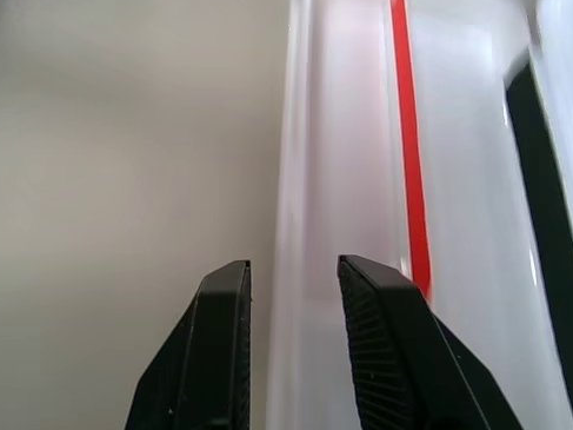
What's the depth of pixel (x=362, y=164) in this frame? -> 163 mm
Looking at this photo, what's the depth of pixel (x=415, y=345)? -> 67 mm
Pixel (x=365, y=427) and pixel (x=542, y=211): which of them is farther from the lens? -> Pixel (x=542, y=211)
